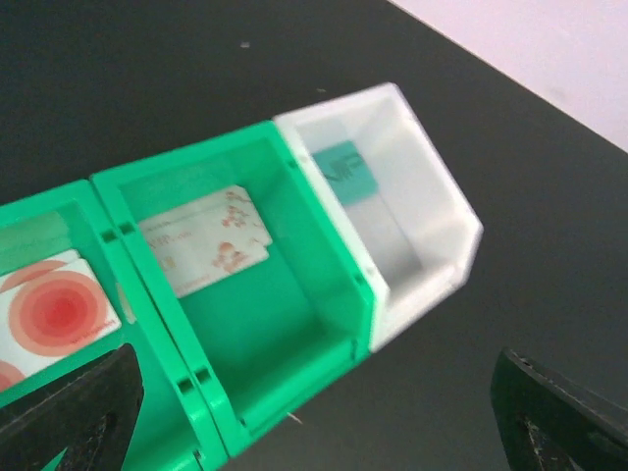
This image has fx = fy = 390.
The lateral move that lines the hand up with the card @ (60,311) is seven inches left.
